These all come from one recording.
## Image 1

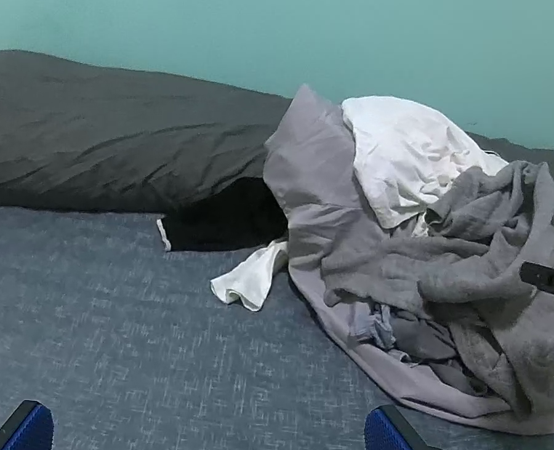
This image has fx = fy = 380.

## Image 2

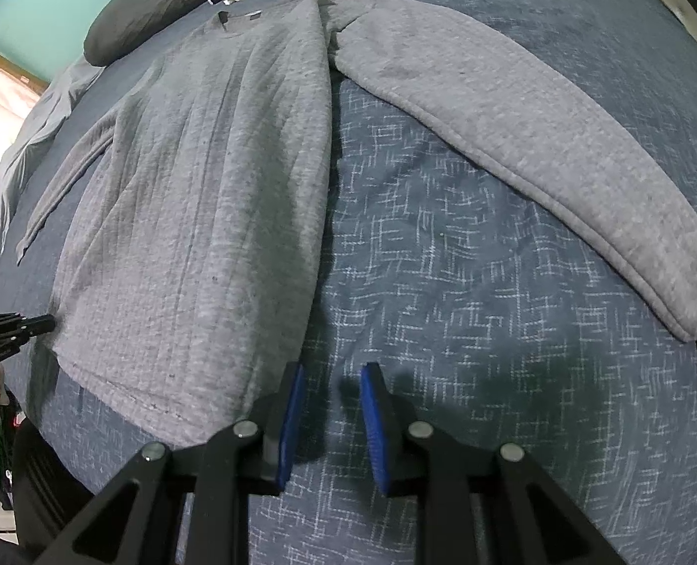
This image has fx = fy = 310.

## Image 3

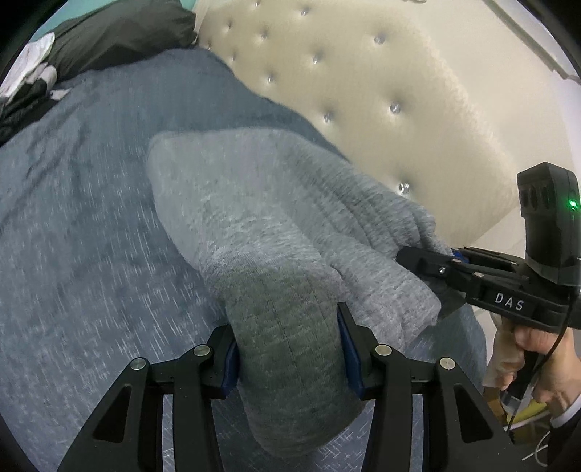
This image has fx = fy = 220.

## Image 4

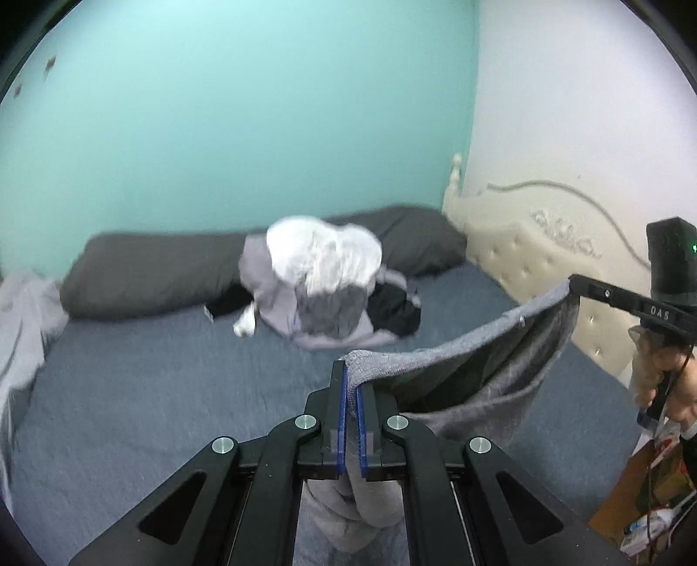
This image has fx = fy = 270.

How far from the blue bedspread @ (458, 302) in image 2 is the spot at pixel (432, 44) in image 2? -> The distance is about 24.2 centimetres.
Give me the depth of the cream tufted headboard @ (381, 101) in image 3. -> Somewhere near 28.7 centimetres.
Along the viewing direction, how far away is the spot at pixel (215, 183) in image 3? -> It's 14.1 centimetres away.
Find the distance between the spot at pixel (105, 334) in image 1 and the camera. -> The spot at pixel (105, 334) in image 1 sits about 34.9 centimetres away.
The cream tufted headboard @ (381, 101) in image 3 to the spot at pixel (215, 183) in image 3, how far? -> Close to 31.3 centimetres.
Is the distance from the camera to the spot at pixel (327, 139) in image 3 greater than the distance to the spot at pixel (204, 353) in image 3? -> Yes.
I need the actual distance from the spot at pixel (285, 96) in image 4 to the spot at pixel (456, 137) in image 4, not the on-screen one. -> Just about 91.3 centimetres.
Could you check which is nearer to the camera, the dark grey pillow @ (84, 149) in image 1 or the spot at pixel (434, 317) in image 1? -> The spot at pixel (434, 317) in image 1, I think.
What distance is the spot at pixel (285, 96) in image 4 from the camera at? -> The camera is 82.7 centimetres from the spot at pixel (285, 96) in image 4.
